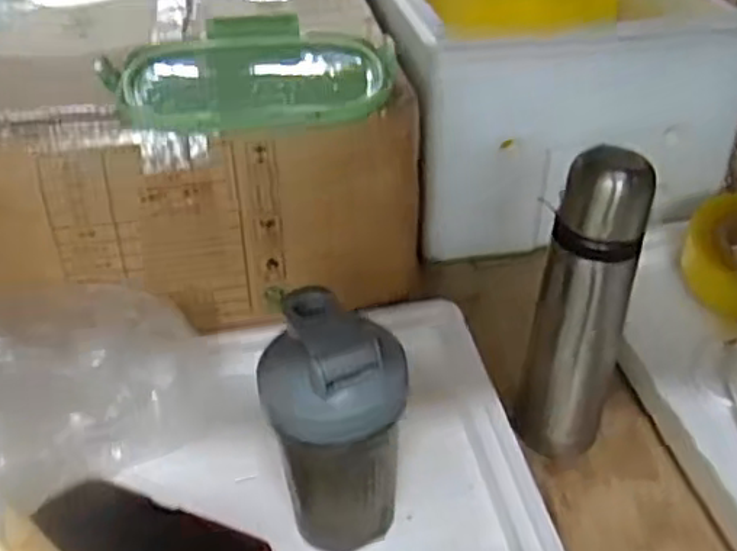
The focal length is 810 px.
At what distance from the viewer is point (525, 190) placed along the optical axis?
85.3 cm

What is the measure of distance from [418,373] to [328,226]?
144 millimetres

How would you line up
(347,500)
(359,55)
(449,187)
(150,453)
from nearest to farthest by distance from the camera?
(347,500), (150,453), (359,55), (449,187)

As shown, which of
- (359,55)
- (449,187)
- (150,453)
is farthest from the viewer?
(449,187)

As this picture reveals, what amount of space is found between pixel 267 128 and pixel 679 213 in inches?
19.77

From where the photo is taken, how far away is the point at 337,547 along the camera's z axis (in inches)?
22.04

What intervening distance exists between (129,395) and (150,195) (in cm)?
14.9

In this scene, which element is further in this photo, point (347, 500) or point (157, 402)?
point (157, 402)

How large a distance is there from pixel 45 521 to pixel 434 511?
0.865ft

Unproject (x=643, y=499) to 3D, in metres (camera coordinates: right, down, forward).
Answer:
(0.212, 0.172, 0.626)

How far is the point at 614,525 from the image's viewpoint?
0.602 meters

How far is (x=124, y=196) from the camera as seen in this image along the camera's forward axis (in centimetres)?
62.3

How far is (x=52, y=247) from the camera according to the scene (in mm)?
637

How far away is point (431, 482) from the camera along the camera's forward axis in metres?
0.612

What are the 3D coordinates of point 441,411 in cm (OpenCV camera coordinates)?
(5.9, 10.8, 65.5)

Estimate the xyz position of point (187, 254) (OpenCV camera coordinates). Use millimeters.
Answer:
(-145, -18, 667)

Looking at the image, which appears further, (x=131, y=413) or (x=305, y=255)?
(x=305, y=255)

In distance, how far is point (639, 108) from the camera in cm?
84.8

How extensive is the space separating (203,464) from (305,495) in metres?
0.102

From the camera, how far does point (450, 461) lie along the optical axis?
62.3cm

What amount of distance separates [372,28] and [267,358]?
41.9cm

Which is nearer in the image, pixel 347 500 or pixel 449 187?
pixel 347 500

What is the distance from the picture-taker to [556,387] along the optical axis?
2.080 feet
